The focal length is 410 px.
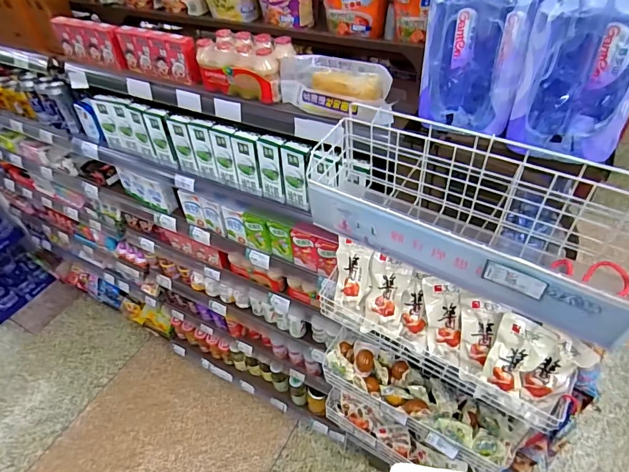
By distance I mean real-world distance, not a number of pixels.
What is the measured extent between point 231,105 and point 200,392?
1.303 meters

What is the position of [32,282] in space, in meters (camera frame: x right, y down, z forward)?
(-1.401, 0.229, 2.040)

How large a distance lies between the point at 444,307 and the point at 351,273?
0.162 metres

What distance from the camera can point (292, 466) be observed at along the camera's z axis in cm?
148.4

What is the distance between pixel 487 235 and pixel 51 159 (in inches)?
52.13

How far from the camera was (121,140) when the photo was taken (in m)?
1.009

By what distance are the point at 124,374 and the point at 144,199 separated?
0.984 meters

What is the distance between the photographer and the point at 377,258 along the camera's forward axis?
2.270 ft

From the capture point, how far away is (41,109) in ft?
3.602

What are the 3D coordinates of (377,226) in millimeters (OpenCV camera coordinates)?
(77, -12, 508)

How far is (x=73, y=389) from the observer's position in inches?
67.68

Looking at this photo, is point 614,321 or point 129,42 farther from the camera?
point 129,42

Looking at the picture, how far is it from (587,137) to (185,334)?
60.28 inches

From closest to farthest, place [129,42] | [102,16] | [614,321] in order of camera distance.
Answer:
[614,321] < [129,42] < [102,16]

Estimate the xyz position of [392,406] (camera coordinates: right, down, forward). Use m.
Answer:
(0.156, 0.341, 0.821)

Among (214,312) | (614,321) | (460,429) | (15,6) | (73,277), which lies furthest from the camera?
(73,277)

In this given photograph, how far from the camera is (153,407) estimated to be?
165.9cm

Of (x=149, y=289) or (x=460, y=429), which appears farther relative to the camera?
(x=149, y=289)

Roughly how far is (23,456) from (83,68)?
1453 mm

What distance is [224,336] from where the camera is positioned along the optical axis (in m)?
1.505

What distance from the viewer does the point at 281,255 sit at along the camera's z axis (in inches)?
38.37

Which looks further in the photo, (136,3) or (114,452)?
(114,452)

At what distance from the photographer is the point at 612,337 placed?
0.407 m
